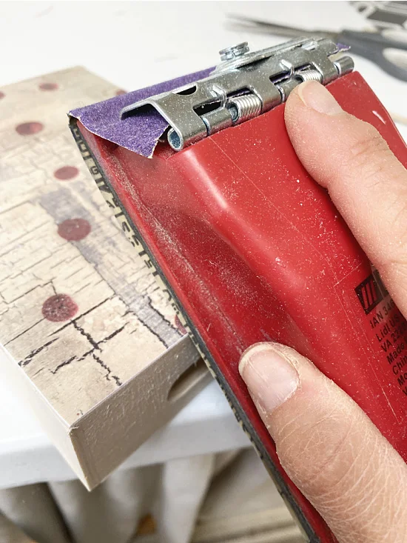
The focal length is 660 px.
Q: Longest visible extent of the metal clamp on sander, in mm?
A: 71 mm
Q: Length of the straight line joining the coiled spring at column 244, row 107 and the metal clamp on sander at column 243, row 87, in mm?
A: 10 mm
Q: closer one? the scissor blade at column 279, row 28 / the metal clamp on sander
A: The metal clamp on sander
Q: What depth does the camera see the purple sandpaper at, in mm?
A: 196 mm
